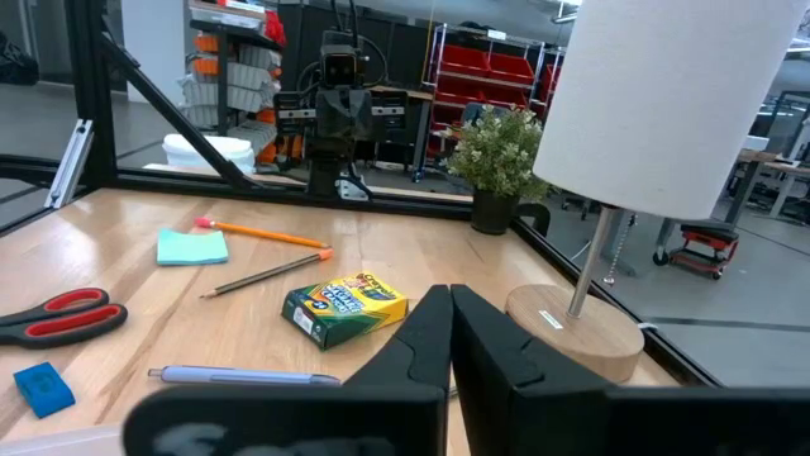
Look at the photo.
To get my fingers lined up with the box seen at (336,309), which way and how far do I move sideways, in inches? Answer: left by 3.1
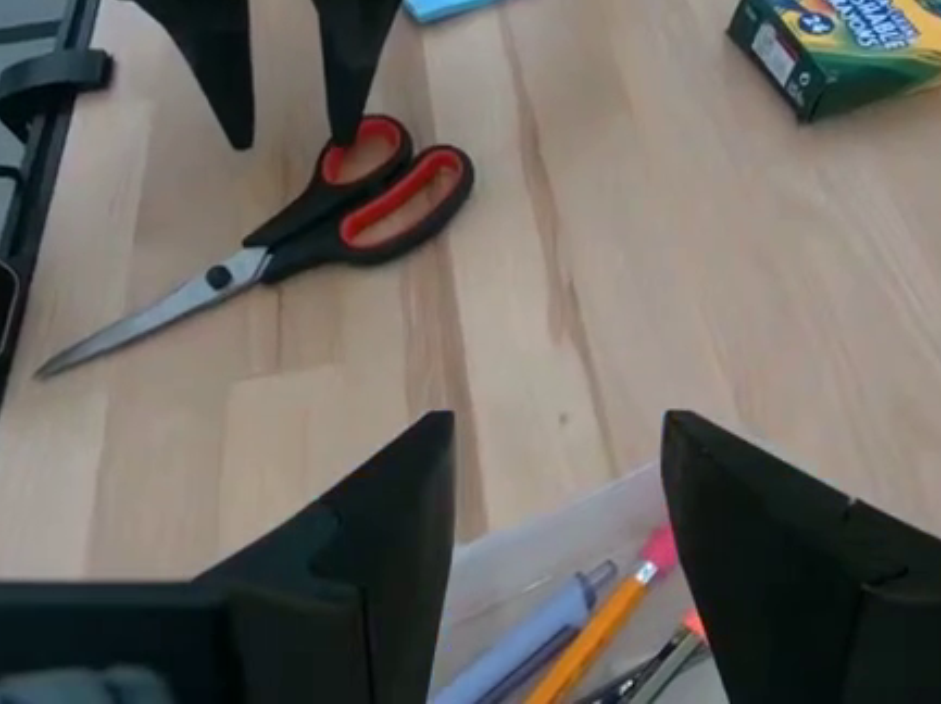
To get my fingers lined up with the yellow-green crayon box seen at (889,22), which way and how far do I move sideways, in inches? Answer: right by 6.6
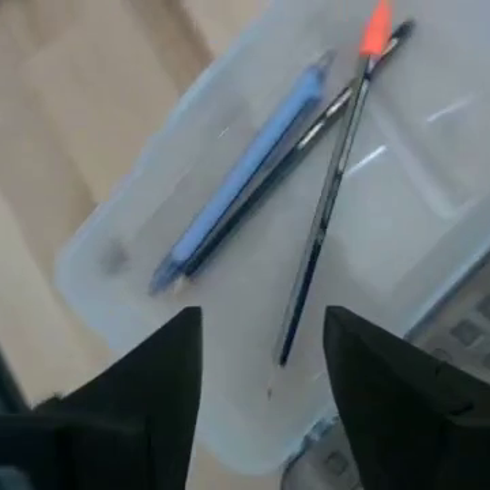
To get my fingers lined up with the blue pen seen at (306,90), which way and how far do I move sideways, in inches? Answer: right by 1.2
